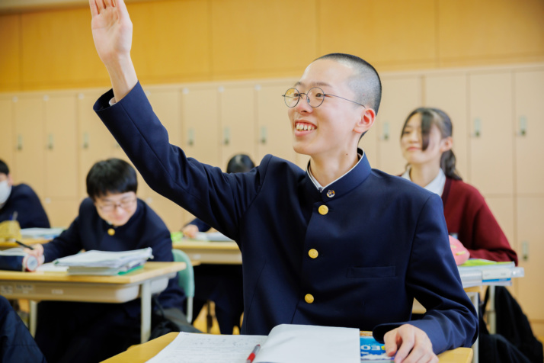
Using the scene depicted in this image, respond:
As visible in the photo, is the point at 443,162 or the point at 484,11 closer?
the point at 443,162

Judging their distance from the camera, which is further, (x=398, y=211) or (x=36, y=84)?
(x=36, y=84)

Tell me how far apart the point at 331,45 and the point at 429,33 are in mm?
1001

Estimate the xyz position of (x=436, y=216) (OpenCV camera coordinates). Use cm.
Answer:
(36, 8, 114)

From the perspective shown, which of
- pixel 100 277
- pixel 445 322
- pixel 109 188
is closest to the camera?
pixel 445 322

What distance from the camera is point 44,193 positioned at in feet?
19.4

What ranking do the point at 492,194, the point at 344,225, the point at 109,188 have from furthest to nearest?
the point at 492,194 > the point at 109,188 > the point at 344,225

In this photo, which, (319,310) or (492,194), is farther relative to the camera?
(492,194)

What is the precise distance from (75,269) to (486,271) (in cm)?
163

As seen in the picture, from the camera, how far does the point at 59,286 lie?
221cm

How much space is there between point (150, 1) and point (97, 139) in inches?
67.6

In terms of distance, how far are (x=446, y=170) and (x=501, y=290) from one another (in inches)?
26.2

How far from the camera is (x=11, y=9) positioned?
6.34 m

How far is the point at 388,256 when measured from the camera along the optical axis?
114 cm

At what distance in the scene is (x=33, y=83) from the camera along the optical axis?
6.45m

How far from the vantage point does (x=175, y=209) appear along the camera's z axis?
17.9 feet

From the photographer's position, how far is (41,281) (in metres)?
2.22

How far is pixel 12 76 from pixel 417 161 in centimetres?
567

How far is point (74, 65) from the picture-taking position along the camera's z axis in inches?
249

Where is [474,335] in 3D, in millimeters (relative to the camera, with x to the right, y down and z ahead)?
(427, 326, 1095)

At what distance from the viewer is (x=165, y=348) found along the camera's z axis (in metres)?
0.95

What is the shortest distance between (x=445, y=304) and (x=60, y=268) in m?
1.89

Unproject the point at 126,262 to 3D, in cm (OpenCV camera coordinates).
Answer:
(-61, 34, 219)
